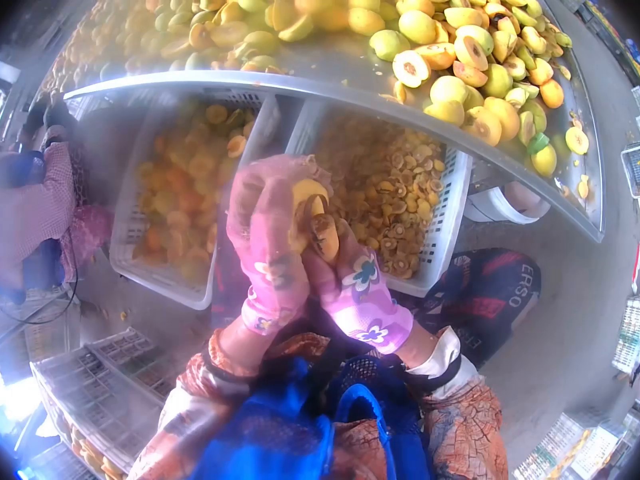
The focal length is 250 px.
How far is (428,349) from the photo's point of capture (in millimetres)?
230

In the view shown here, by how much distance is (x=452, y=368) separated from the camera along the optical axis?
22.6 cm

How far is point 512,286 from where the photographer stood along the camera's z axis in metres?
0.24

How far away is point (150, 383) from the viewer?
20.56 inches

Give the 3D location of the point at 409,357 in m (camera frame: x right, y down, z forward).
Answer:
(0.095, 0.124, 0.227)

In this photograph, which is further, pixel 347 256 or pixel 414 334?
pixel 414 334

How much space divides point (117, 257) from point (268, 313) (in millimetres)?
617

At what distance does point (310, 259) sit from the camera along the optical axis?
211mm

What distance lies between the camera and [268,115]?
498 millimetres

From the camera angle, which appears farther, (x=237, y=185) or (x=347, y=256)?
(x=347, y=256)

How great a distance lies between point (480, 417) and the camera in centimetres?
18.0

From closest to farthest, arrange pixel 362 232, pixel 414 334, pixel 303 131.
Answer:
pixel 414 334 < pixel 303 131 < pixel 362 232

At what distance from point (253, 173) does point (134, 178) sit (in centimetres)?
61.2

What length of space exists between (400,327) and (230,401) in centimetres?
21.8

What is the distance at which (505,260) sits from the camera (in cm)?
26.0

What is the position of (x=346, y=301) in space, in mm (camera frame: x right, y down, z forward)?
(23, 54, 211)

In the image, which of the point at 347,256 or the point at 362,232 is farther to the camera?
the point at 362,232

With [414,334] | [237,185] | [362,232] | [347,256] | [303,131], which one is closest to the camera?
[237,185]

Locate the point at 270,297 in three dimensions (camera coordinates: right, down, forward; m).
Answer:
(-0.039, 0.045, 0.185)

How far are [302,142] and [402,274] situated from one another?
364 mm

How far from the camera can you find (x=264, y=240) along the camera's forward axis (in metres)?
0.15

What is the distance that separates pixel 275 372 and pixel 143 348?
76.0 centimetres

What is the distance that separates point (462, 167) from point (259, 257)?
455mm
